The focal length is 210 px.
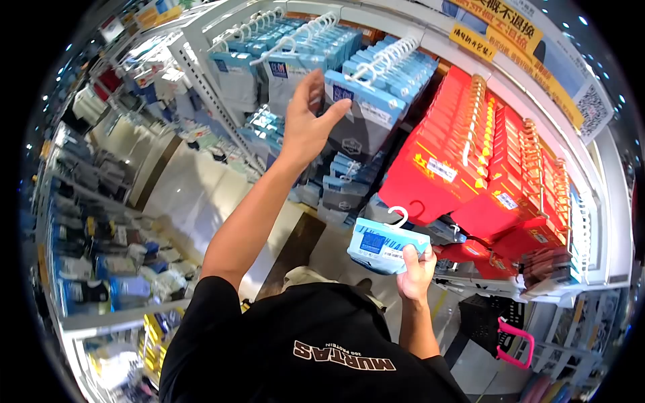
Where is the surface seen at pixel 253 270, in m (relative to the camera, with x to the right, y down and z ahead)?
(-0.690, 0.469, 1.596)

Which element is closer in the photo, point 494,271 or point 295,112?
point 295,112

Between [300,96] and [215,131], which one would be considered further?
[215,131]

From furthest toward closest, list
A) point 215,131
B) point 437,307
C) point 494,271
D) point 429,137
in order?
1. point 437,307
2. point 215,131
3. point 494,271
4. point 429,137

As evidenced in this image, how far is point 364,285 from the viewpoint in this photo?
5.052 feet

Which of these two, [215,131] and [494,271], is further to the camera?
[215,131]

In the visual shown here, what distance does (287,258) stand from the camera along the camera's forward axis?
5.273ft

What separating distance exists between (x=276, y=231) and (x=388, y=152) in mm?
1158

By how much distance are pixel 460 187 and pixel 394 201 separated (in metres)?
0.130

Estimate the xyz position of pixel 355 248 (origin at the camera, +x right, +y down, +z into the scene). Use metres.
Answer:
(0.032, 0.056, 0.343)

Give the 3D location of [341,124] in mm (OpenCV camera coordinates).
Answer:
(11, -162, 342)

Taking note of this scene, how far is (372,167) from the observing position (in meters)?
0.546

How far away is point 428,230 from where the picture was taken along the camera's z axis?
55.0cm

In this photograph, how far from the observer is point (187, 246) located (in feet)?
5.564

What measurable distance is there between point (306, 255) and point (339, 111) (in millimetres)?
1427

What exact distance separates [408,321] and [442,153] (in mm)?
316

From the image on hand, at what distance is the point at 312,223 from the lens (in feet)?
5.229

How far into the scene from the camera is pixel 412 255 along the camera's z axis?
302 millimetres

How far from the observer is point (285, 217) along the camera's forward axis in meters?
1.499

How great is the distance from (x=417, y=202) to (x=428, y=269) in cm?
11.8

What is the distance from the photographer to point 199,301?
0.716ft

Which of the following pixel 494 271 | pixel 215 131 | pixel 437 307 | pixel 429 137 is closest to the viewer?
pixel 429 137

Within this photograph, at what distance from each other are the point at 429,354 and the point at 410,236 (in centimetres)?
27.8
